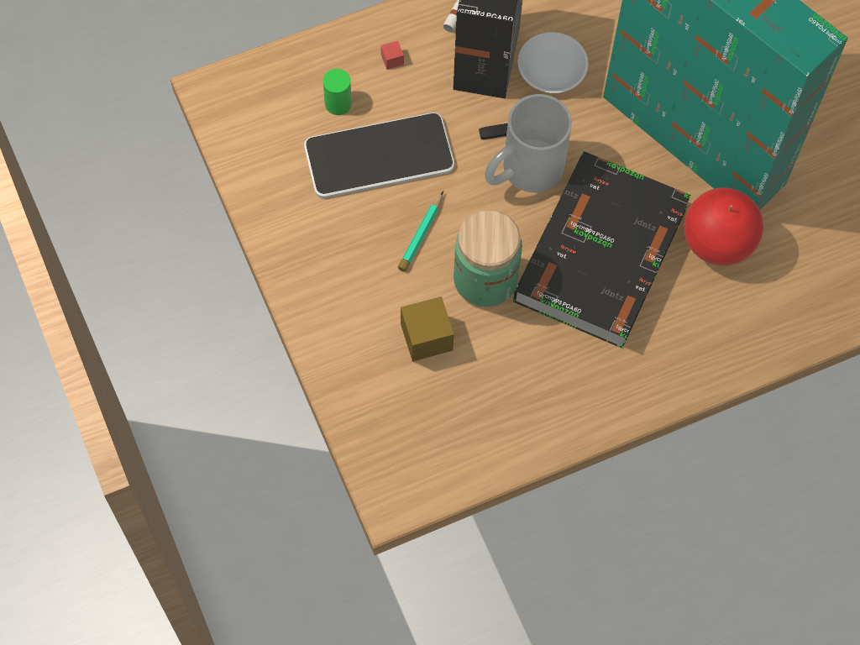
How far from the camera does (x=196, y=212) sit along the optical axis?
298.2 cm

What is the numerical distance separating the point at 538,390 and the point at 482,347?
3.00 inches

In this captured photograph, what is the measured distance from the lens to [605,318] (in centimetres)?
185.2

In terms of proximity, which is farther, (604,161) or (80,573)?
(80,573)

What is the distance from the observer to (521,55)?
6.539 feet

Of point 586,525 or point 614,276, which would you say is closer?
point 614,276

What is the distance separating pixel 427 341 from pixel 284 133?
0.315m

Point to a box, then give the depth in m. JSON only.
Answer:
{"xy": [725, 84], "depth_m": 1.776}

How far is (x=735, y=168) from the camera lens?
1.879 meters

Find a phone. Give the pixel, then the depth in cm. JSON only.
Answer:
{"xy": [379, 154], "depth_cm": 194.9}

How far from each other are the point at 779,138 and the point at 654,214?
0.182 metres

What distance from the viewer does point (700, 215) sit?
6.096ft

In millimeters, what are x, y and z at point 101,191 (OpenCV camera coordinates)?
(-557, -223, 2997)

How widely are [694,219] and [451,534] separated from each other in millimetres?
1034

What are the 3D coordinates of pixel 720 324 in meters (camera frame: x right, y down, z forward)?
(0.309, 0.002, 1.883)

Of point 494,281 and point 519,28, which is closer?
point 494,281

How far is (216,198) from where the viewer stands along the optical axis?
2.993 metres

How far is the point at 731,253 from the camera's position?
185.6 cm

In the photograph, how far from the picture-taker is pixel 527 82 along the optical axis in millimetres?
1979
